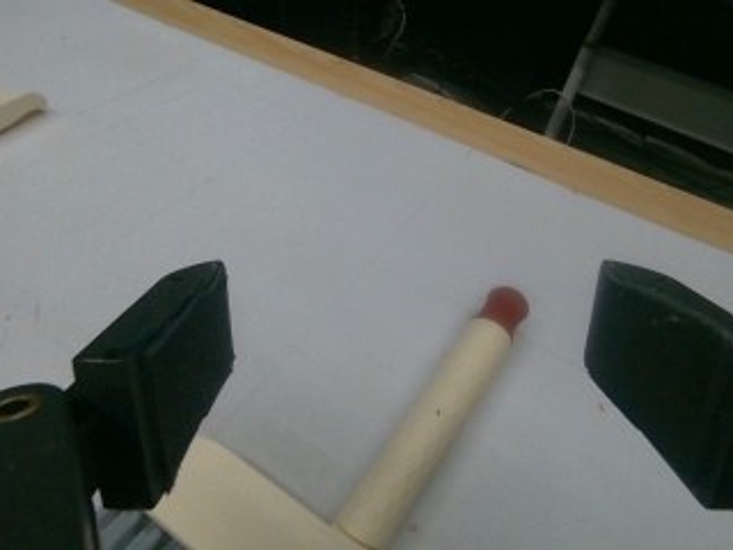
the spot at (594, 500)–the spot at (493, 97) distance (mm) = 1756
the spot at (111, 250)–the spot at (418, 177) distance (mm) = 194
the spot at (88, 175)–the spot at (484, 97) distance (mm) = 1700
more distant of the spot at (111, 250) / the spot at (1, 143) = spot at (1, 143)
